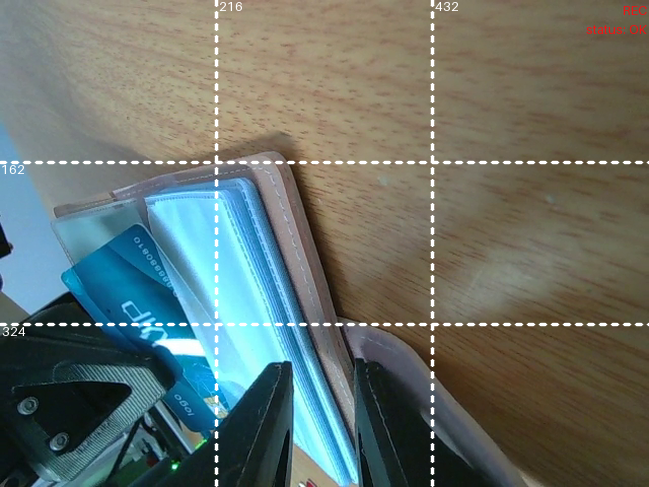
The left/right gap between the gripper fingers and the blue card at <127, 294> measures 72 millimetres to the left.
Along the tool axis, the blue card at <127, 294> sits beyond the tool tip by 50 millimetres.
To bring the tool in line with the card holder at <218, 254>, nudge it left.
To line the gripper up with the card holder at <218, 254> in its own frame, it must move 23 millimetres up.
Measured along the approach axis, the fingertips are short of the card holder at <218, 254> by 21 millimetres.
